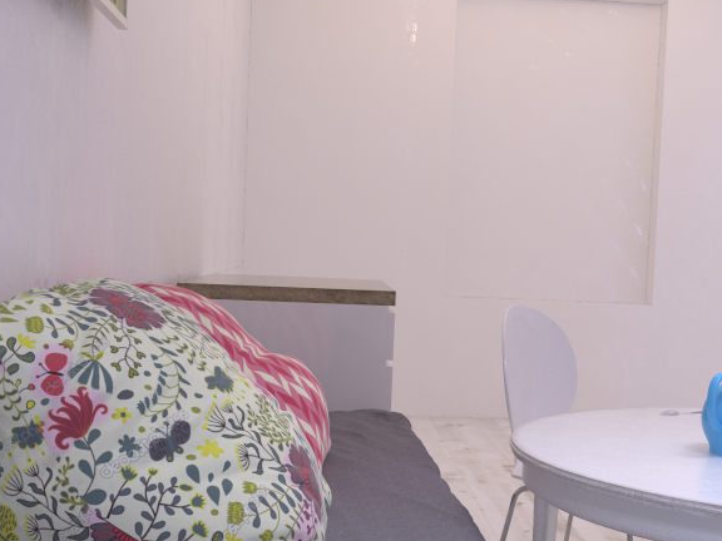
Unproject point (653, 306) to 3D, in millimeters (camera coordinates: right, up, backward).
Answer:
(1722, -209, -6430)

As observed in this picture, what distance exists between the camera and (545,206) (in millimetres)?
6539

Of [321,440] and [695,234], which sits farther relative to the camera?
[695,234]

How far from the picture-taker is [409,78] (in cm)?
636

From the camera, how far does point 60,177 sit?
6.85 ft

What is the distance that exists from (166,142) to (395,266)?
315cm

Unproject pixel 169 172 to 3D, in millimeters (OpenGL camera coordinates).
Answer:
(-578, 298, -3449)

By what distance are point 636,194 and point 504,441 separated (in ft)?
6.06

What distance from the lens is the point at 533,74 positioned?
6517mm

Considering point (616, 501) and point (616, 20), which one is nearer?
point (616, 501)

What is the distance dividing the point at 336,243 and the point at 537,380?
3546 millimetres

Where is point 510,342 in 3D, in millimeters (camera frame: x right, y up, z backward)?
(378, -182, -2783)

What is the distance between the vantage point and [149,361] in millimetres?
1465

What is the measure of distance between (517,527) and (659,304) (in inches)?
115

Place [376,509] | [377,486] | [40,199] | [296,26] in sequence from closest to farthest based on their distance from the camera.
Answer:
[40,199] < [376,509] < [377,486] < [296,26]

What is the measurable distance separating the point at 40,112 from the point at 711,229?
5194 mm

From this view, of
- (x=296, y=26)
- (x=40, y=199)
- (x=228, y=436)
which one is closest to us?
(x=228, y=436)

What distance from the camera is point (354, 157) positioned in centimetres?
637

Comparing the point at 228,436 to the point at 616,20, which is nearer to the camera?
the point at 228,436

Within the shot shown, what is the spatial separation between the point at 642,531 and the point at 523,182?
4990mm

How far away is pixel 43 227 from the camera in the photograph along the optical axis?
6.48 feet

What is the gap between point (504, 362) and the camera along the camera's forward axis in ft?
8.66

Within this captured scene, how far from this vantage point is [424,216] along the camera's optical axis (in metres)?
6.38
